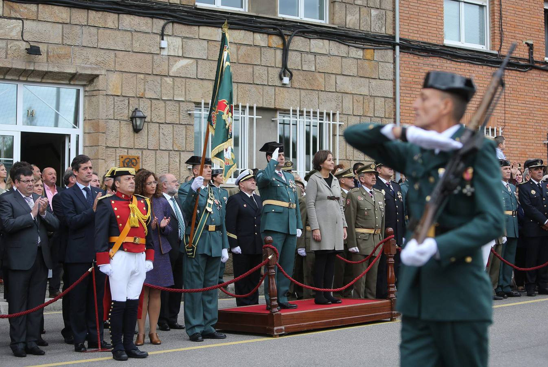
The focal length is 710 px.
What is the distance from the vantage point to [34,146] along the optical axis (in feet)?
41.8

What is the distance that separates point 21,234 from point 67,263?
2.09ft

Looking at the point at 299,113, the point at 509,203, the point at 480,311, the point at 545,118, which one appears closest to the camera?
the point at 480,311

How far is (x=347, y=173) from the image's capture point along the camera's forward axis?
11.0 metres

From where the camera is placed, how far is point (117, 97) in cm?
1287

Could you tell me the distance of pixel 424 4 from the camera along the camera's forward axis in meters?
16.5

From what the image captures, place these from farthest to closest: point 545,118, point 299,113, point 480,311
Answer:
point 545,118 > point 299,113 > point 480,311

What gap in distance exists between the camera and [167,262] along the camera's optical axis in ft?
28.5

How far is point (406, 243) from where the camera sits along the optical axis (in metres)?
3.80

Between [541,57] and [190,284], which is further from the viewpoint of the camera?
[541,57]

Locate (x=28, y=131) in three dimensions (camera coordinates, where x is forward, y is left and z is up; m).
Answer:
(12.52, 4.32, 0.92)

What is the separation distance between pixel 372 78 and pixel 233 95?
3.37 metres

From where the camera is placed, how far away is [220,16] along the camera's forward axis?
45.4 feet

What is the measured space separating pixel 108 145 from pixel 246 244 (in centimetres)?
357

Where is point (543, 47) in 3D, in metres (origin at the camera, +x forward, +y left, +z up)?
(18.22, -6.90, 3.46)

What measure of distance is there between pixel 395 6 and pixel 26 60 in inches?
321

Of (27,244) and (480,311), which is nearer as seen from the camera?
(480,311)

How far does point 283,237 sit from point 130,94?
5.18 metres

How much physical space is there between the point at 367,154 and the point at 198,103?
1008 cm

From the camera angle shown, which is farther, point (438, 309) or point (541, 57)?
point (541, 57)

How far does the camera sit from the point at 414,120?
632 inches

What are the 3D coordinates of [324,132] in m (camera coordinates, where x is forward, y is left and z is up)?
(15.12, -1.08, 1.09)

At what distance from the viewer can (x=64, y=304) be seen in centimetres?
855
